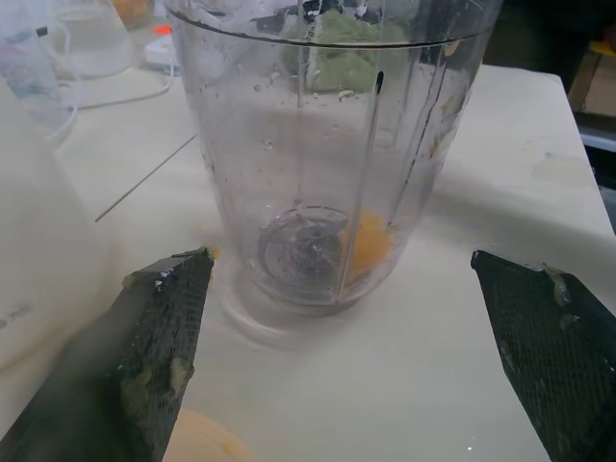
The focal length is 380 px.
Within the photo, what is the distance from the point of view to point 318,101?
109 mm

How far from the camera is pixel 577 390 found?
63mm

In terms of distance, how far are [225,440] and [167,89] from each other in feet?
1.367

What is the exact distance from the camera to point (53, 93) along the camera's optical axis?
36.5cm

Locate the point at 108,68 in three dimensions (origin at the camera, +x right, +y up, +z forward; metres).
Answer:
(-0.243, 0.203, 0.462)

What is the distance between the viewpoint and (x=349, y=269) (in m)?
0.179

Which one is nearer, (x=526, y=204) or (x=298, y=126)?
(x=298, y=126)

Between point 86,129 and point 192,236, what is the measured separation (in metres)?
0.212

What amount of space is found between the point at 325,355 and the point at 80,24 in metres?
0.480

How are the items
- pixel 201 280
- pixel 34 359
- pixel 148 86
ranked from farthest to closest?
1. pixel 148 86
2. pixel 34 359
3. pixel 201 280

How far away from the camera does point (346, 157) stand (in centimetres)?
12.4

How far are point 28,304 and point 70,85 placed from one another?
14.46 inches

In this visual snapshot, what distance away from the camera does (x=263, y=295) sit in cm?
23.4

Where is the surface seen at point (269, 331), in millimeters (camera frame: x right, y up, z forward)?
(-20, -56, 216)

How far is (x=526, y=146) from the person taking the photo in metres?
0.388

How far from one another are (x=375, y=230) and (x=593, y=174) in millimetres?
314

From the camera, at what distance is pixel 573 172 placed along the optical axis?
0.354 meters

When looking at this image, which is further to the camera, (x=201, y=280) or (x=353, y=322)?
(x=353, y=322)

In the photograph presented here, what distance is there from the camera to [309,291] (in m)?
0.197

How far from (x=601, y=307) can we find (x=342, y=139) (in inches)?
3.12

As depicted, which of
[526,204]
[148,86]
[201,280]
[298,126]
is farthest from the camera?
[148,86]

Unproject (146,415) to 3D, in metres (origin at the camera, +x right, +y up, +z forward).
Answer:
(-0.025, -0.029, 0.060)

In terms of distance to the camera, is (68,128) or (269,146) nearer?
(269,146)
